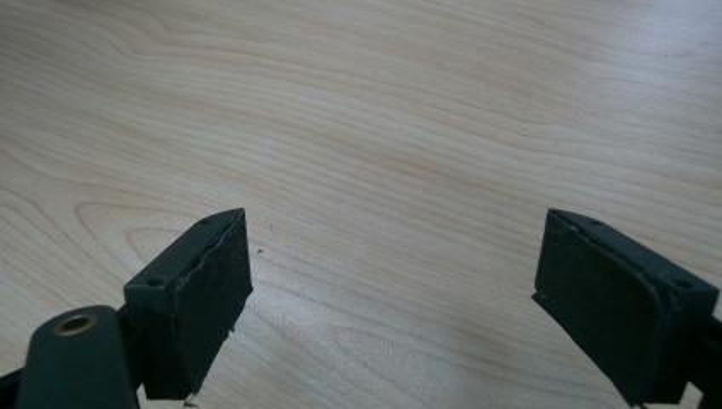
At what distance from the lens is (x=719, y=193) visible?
0.498ft

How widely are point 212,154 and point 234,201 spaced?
3.0cm

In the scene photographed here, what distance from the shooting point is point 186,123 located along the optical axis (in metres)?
0.18

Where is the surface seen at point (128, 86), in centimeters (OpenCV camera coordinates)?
(-12.2, -6.2, 19.3)

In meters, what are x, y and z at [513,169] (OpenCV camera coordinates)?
(0.066, -0.015, 0.159)

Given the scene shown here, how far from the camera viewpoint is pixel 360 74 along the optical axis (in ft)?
0.65

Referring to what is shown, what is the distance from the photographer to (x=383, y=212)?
14.7 centimetres

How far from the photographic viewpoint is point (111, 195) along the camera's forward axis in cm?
15.3

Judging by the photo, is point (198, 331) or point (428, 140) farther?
point (428, 140)

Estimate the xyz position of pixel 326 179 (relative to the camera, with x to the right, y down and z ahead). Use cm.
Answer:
(-1.4, -1.0, 15.7)

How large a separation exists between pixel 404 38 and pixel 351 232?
0.13m

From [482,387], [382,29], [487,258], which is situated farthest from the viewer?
[382,29]

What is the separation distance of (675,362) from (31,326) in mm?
175

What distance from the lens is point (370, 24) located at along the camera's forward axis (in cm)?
22.4

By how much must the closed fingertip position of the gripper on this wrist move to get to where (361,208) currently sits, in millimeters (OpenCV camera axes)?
(-8, -5, 36)

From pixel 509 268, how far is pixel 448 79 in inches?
4.26

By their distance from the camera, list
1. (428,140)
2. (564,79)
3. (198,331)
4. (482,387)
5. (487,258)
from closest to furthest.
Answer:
(198,331) → (482,387) → (487,258) → (428,140) → (564,79)

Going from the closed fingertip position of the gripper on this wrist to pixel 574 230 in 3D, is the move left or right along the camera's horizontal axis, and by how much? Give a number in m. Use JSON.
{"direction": "right", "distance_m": 0.039}

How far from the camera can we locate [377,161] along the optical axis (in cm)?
16.3

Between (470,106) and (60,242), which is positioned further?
(470,106)

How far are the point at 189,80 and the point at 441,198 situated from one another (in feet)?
0.48

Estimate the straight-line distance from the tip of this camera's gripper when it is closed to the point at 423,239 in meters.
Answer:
0.03

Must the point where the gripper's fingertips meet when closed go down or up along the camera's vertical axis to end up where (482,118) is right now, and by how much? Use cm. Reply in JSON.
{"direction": "up", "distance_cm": 4.8}

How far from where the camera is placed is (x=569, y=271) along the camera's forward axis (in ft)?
0.28

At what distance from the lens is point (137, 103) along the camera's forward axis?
185 millimetres

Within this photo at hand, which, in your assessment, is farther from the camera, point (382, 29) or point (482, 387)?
point (382, 29)

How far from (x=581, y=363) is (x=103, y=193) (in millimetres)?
189
